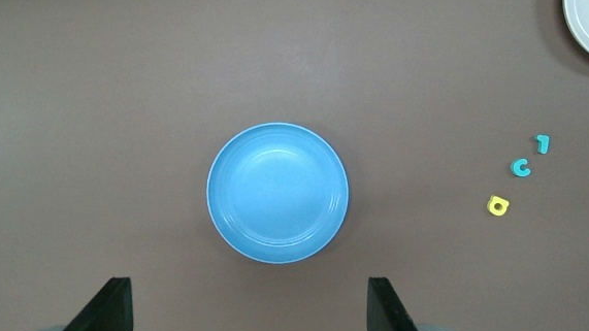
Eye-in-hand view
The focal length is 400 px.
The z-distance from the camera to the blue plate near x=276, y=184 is 57 cm.
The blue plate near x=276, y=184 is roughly 20 cm across.
